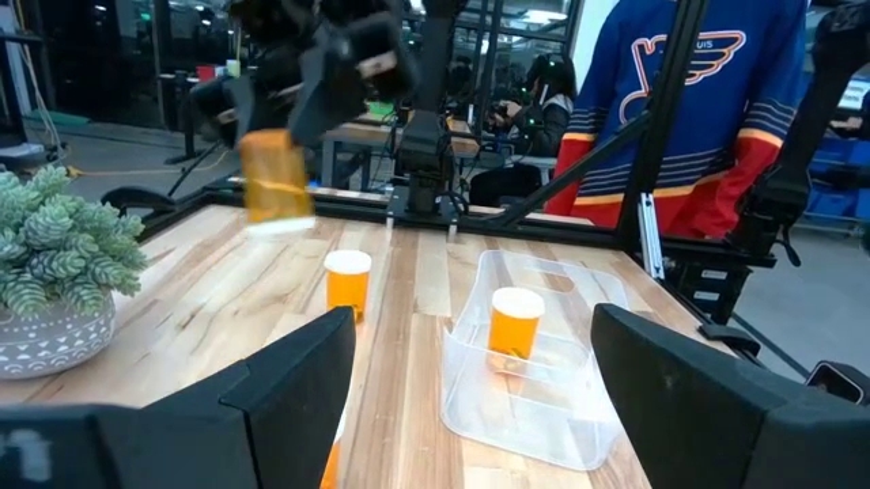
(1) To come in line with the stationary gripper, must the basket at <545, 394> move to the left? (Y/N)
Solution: Y.
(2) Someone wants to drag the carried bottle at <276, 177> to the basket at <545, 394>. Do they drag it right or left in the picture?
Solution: Right.
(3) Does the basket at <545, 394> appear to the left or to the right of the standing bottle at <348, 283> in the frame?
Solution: Right.
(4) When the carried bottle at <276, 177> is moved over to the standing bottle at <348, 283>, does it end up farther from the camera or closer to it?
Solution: Farther.
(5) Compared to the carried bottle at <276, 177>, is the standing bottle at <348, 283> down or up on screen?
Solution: Down.
